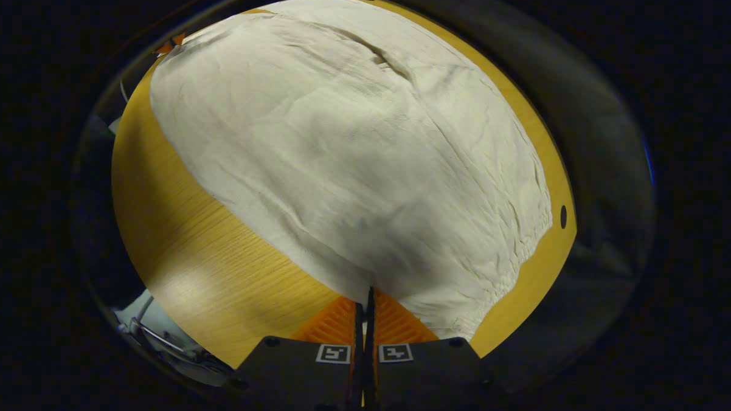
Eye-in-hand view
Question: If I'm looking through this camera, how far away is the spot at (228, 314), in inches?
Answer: About 4.5 inches.

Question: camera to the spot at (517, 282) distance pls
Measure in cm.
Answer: About 19.5 centimetres.

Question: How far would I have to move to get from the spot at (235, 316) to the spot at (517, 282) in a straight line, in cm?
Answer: About 34.3 centimetres.

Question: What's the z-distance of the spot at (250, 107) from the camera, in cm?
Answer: About 11.7 centimetres.

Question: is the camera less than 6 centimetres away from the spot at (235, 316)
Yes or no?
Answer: No.

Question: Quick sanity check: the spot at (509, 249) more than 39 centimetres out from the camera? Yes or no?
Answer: No.

